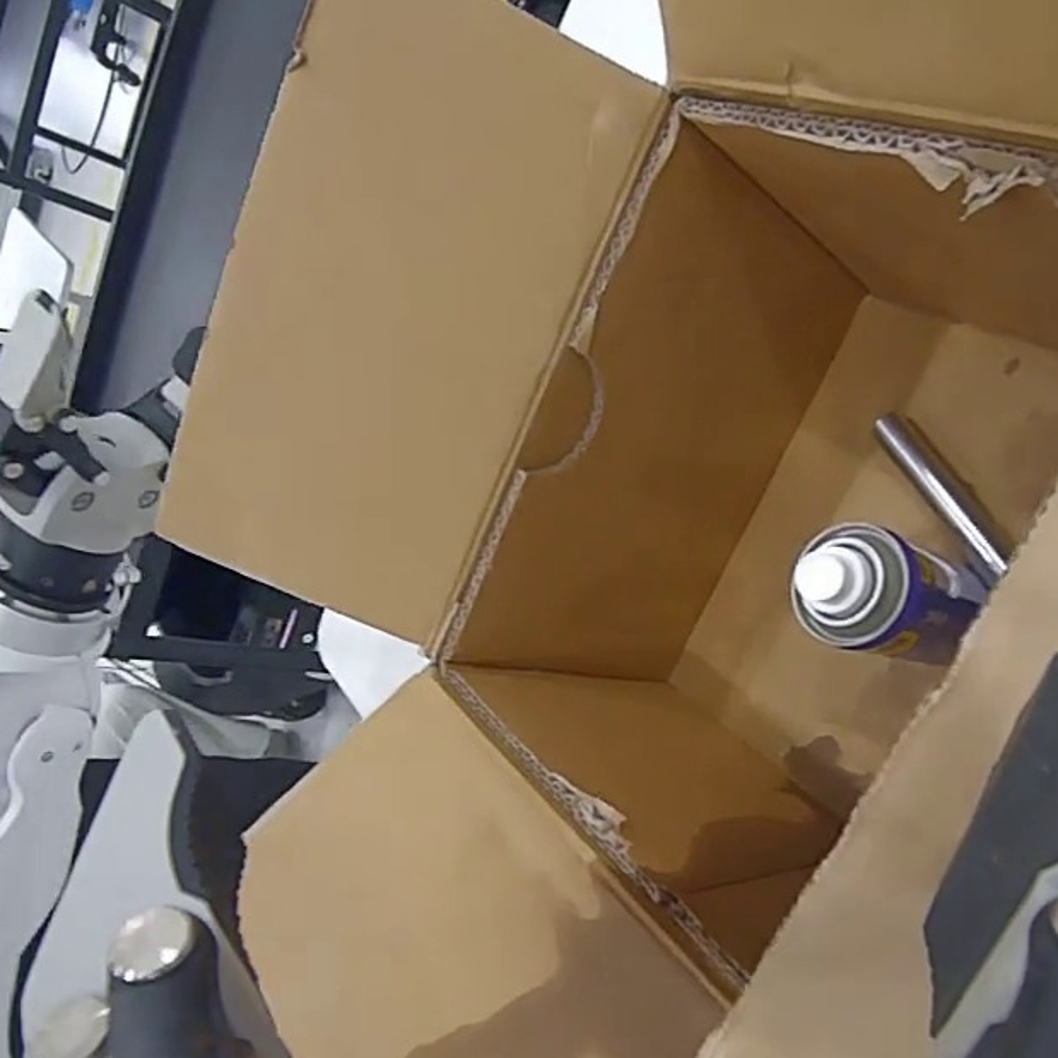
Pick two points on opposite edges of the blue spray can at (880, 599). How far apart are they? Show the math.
Actual span ~ 3.9 cm
Endpoints: (854, 648), (912, 542)
Apparent span = sqrt((912 - 854)**2 + (648 - 542)**2) = 121 px
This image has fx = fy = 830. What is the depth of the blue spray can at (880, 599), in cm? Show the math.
Distance = focal length * actual span / apparent span = 830 * 3.9 / 121 = 26.8 cm
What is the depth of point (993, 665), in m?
0.134
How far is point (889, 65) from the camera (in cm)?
20.5
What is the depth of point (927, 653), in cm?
33.0
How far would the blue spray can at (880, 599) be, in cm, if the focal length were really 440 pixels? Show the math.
Distance = focal length * actual span / apparent span = 440 * 3.9 / 121 = 14.2 cm
